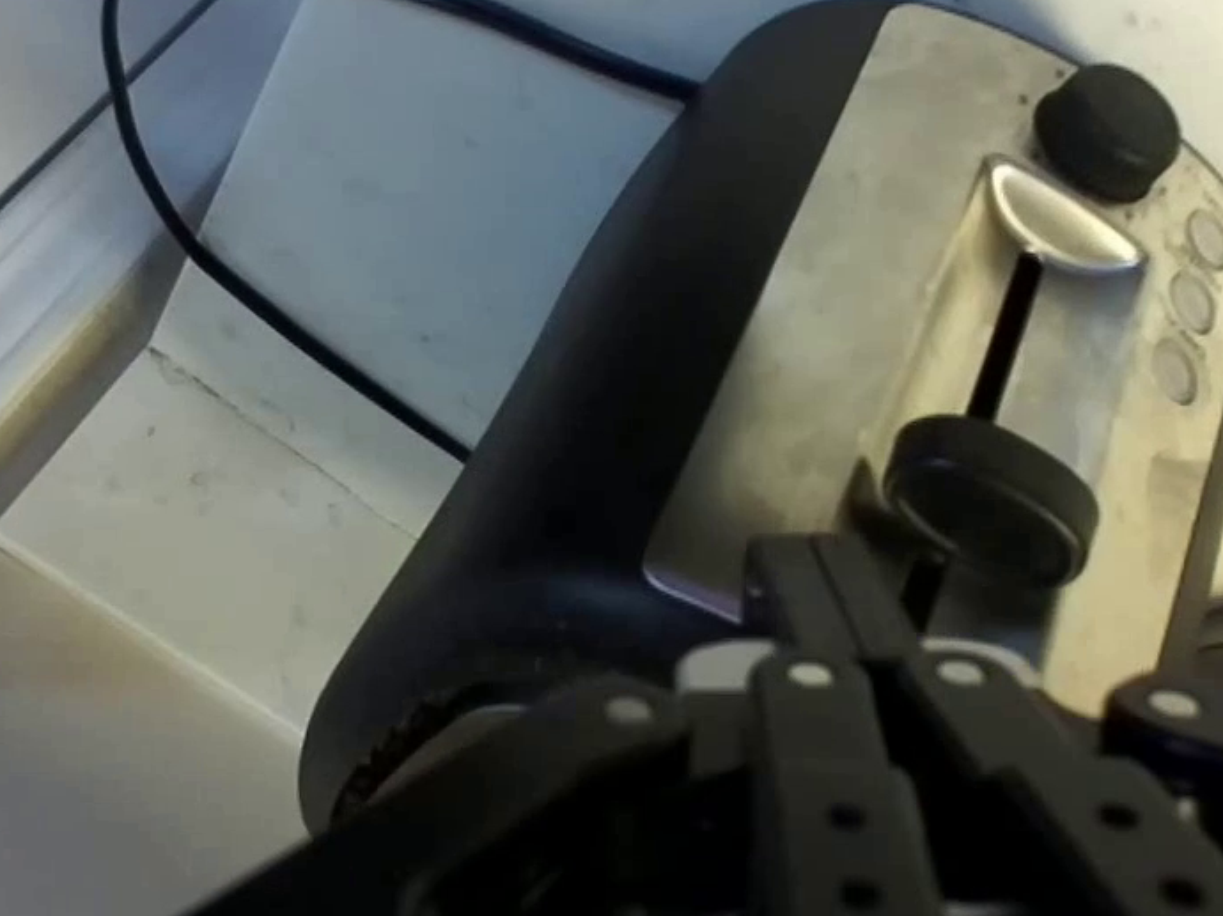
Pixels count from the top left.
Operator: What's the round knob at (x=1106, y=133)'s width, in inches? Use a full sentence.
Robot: The width of the round knob at (x=1106, y=133) is 1.1 in.
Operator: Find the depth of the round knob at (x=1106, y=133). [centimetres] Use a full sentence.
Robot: The distance from the camera to the round knob at (x=1106, y=133) is 25.4 cm.
